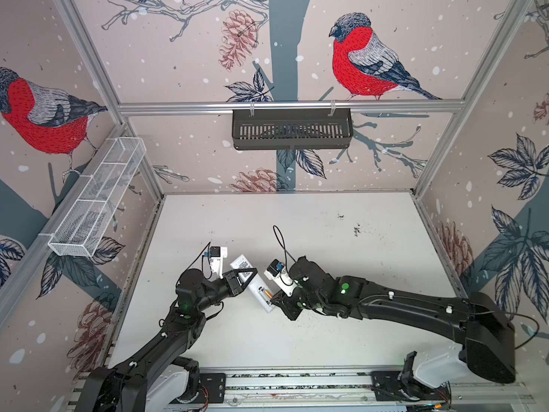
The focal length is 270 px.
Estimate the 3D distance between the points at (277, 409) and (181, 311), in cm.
36.8
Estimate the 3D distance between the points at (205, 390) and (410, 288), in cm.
72.5
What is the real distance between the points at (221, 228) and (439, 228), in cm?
90.2
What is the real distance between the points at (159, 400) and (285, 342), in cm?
39.5
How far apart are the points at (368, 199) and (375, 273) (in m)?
0.38
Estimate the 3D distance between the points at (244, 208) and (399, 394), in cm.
84.9
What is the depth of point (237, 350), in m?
0.84
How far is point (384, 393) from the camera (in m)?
0.73
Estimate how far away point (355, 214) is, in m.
1.16
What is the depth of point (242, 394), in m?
0.74
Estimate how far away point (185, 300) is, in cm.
64.7
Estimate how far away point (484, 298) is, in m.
0.45
